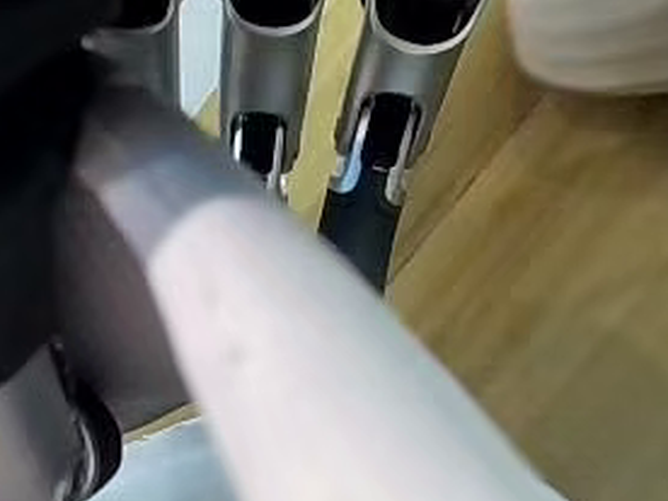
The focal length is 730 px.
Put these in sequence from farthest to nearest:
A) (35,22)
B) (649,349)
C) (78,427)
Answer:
(649,349) > (78,427) > (35,22)

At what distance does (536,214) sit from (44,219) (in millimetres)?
126

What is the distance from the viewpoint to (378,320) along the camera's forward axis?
6.2 centimetres

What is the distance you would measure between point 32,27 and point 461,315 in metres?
0.13

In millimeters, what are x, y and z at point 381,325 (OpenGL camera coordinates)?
(4, -6, -62)

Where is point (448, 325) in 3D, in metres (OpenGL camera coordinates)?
(0.025, -0.017, -0.170)

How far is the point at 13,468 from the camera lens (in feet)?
0.25

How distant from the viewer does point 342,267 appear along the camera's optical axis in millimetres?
66

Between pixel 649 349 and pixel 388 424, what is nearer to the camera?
pixel 388 424

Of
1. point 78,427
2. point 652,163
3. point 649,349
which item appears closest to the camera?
point 78,427

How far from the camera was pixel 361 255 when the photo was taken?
14.1 centimetres

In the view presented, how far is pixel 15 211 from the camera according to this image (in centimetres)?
6.0

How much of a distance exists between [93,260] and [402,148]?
0.08 m

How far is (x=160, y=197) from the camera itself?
0.207 ft

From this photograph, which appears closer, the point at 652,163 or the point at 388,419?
the point at 388,419

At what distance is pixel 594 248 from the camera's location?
149 mm

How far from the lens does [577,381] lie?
0.13m

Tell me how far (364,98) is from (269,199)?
66 millimetres

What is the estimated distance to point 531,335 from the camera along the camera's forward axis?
147mm

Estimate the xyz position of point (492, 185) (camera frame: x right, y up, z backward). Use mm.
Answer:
(38, 16, -191)

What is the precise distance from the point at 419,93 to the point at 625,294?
5.0cm

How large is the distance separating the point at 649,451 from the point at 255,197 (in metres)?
0.08
